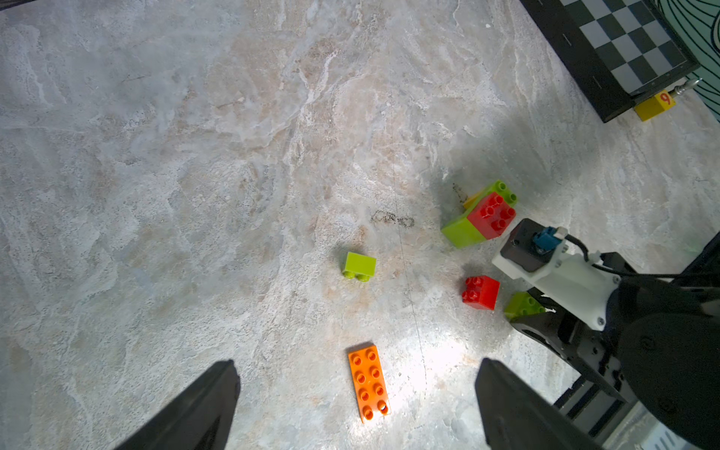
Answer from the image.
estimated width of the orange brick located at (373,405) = 32 millimetres
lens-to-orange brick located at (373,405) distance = 261 millimetres
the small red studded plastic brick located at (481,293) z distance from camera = 282 millimetres
